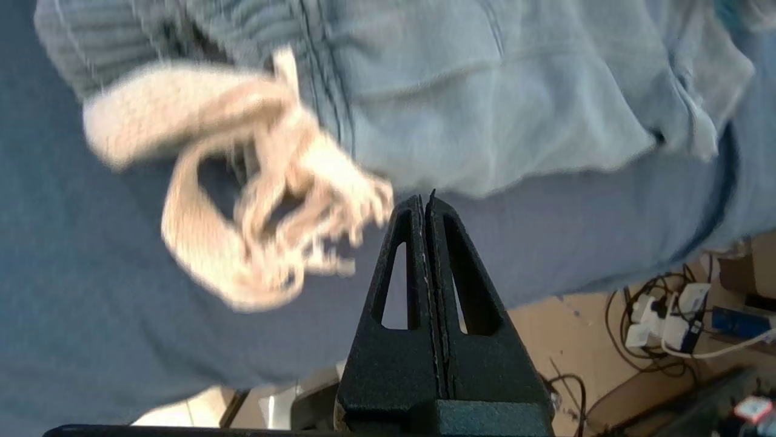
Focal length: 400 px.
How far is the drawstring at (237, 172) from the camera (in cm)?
16.1
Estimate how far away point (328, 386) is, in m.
0.599
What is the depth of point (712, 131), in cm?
27.7
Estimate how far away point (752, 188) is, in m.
0.342
